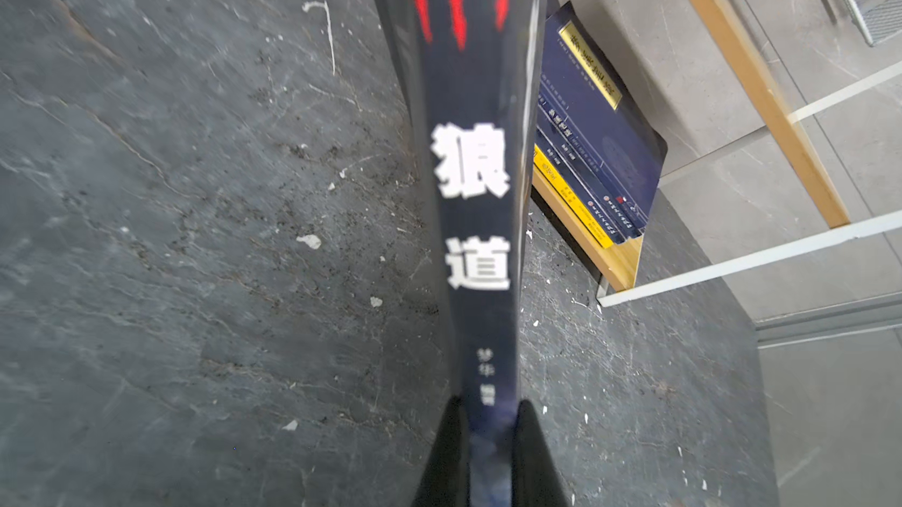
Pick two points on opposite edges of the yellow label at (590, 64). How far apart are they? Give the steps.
Real size ≈ 8.9 cm
Edges: (564, 25), (617, 104)
Apparent size = sqrt((617 - 564)^2 + (104 - 25)^2) = 95 px
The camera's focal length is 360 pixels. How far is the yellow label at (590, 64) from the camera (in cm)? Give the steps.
Depth = focal length * real size / apparent size = 360 * 8.9 / 95 = 33.7 cm
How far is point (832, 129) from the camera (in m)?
0.525
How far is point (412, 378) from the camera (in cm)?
21.8
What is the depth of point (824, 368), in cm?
61.7
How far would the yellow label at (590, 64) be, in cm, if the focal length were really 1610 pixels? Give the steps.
Depth = focal length * real size / apparent size = 1610 * 8.9 / 95 = 150.8 cm
